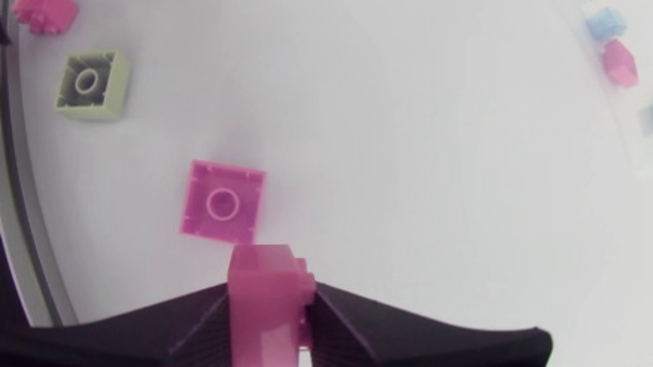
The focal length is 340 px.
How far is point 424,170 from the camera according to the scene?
0.557ft

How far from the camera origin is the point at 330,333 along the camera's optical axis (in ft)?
0.24

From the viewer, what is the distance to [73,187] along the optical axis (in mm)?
140

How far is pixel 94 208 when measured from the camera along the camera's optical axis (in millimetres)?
141

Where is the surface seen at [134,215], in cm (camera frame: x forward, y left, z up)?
(14.4, 9.2, -1.5)

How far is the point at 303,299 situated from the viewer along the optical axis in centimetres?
9.0

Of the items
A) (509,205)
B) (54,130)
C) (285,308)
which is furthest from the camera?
(509,205)

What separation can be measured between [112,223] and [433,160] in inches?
6.52

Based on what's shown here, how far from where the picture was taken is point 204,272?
0.15 m

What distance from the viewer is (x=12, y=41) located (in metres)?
0.14

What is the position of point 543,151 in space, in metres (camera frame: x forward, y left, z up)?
(0.187, -0.141, 0.022)

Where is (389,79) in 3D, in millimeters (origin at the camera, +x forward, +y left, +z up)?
(173, -35, 55)

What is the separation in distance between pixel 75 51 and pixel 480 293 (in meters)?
0.27

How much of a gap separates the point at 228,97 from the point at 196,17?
0.181 feet

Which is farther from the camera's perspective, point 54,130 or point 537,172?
point 537,172

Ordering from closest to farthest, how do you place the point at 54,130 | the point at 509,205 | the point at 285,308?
the point at 285,308
the point at 54,130
the point at 509,205

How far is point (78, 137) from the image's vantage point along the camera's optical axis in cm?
14.3

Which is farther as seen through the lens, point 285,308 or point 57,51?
point 57,51

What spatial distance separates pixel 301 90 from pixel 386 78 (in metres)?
0.05

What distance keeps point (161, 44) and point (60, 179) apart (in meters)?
0.09

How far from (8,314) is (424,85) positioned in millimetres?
230

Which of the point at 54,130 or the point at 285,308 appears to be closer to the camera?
the point at 285,308

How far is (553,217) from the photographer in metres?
0.18
